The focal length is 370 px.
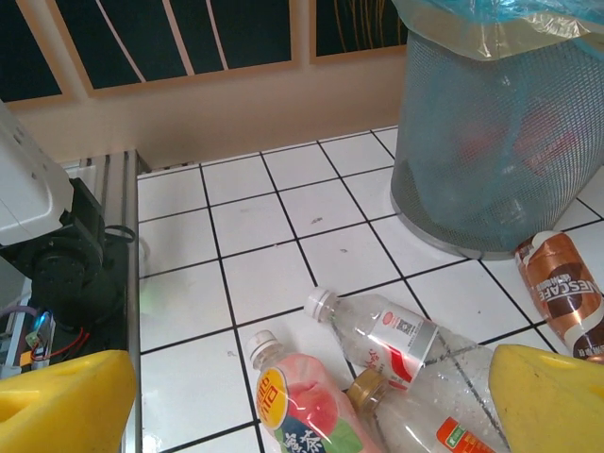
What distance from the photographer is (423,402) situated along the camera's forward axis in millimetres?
307

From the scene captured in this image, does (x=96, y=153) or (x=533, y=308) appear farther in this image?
(x=96, y=153)

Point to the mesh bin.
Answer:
[492, 142]

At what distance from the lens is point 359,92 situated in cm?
68.7

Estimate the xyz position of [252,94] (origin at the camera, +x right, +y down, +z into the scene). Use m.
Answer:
(-0.083, -0.230, 0.630)

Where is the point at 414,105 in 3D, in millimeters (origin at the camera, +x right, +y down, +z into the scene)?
(113, -125, 370)

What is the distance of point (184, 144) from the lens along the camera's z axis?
656 mm

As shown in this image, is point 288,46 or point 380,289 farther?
point 288,46

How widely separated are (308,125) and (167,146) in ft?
0.844

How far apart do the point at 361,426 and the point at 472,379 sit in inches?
5.36

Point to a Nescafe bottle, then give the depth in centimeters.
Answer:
(564, 293), 35.8 centimeters

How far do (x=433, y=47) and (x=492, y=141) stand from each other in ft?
0.328

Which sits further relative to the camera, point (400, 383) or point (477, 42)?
point (400, 383)

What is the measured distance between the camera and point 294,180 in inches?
22.29

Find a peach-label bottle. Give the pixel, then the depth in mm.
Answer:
[296,402], 279 mm

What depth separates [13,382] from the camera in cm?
7.3

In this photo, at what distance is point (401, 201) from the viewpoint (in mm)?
470

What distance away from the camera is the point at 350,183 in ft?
1.830

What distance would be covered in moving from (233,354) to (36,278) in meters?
0.188

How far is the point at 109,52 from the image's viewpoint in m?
0.523
